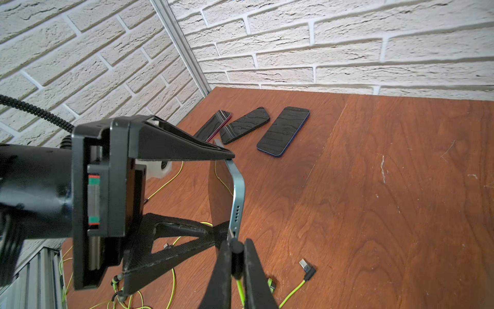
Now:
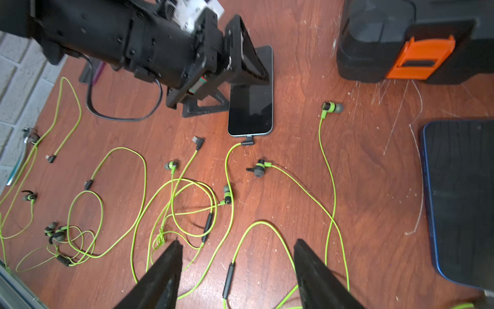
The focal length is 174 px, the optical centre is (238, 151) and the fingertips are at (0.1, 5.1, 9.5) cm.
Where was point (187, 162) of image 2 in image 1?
[289, 290]
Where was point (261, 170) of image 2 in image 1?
out of view
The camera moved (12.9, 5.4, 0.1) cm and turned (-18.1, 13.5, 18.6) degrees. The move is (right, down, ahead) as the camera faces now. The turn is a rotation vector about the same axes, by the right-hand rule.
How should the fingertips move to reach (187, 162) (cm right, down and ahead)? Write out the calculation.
Match in image 1: (289, 290)
Lens distortion: small
With the camera's turn undone = (289, 290) rotated by (18.1, -13.5, -18.6) degrees = (268, 200)
Shift in x = 268 - 187 = 81 px
Pixels from centre = 268 - 238 = 30 px
Depth = (focal length · move right - pixels from centre · move ahead) / shift = (174 · 12.9 - 30 · 0.1) / 81 = (2244.6 - 3) / 81 = 2241.6 / 81 = 27.7 cm
Right of the camera ≈ -8.1 cm
Down from the camera ≈ 1.5 cm
Offset = (right, down, depth) - fingertips = (-8.1, 1.5, 27.7) - (0.1, 5.1, 9.5) = (-8.2, -3.6, 18.2) cm
Between the fingers? no
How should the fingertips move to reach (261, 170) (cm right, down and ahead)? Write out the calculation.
Match in image 1: out of view, so can't triangulate
Depth by eye ≈ 22.8 cm
Right of the camera ≈ 3.0 cm
Down from the camera ≈ 2.2 cm
Offset = (right, down, depth) - fingertips = (3.0, 2.2, 22.8) - (0.1, 5.1, 9.5) = (2.9, -2.9, 13.3) cm
Between the fingers? no
